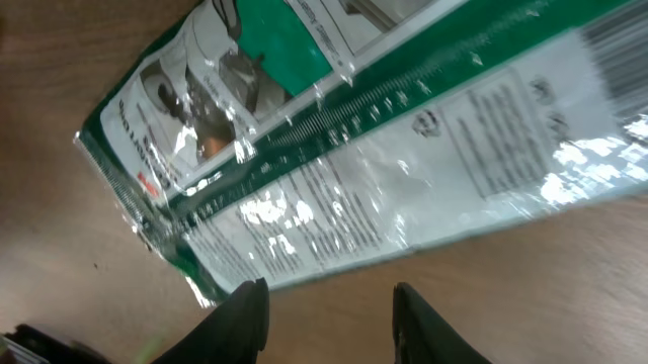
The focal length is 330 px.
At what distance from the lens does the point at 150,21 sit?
153 millimetres

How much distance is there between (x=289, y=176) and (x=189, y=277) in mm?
133

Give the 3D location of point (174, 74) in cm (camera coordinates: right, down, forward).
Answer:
(-6.2, -4.5, 13.8)

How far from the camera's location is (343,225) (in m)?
0.141

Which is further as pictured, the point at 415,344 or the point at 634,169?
the point at 634,169

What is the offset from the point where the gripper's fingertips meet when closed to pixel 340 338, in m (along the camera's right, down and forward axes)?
(0.012, 0.057, 0.097)

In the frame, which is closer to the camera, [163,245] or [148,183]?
[148,183]

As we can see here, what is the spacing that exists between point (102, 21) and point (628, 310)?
0.858 ft

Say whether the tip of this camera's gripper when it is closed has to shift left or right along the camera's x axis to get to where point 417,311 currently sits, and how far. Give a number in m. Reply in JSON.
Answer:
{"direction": "right", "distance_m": 0.021}

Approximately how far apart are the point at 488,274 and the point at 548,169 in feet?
0.192

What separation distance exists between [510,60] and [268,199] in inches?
4.17

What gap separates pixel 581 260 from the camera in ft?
0.393

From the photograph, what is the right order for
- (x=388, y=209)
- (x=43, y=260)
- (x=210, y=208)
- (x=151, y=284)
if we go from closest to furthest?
1. (x=388, y=209)
2. (x=210, y=208)
3. (x=151, y=284)
4. (x=43, y=260)

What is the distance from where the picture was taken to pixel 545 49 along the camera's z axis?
8.5 cm

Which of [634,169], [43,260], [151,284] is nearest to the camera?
[634,169]

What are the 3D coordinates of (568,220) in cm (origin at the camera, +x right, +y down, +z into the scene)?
(8.8, 1.4, 11.6)

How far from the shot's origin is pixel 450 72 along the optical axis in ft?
0.318

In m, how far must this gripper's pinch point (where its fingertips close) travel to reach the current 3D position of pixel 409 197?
0.051

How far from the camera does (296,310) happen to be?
0.198m

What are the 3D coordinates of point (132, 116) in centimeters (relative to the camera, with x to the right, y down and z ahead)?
(-9.2, -3.1, 16.0)

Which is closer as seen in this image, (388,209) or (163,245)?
(388,209)

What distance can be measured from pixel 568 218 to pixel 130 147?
196 millimetres

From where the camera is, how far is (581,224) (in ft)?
0.377

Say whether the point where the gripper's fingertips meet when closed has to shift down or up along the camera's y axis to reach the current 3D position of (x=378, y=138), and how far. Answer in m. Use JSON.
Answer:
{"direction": "up", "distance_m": 0.050}

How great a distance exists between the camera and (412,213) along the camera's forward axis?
0.124 metres

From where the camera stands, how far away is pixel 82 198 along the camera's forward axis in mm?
242
